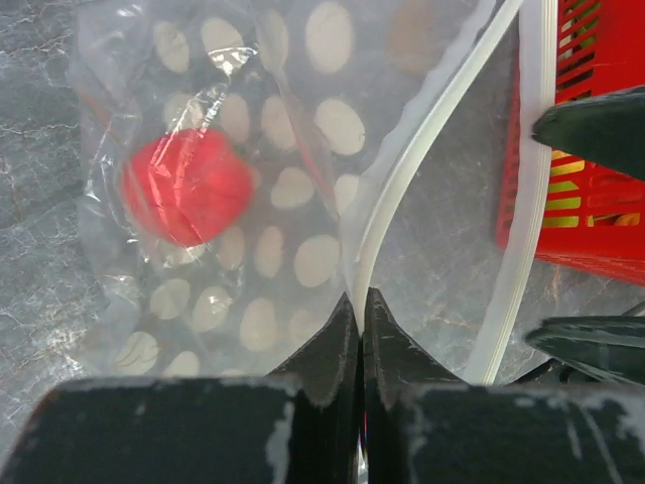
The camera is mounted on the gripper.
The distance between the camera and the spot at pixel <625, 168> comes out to 6.1 inches.
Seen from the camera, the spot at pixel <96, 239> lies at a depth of 11.8 inches.
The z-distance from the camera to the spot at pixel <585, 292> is 18.0 inches.
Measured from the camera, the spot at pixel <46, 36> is 11.7 inches away.
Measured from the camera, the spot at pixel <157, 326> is 11.8 inches away.
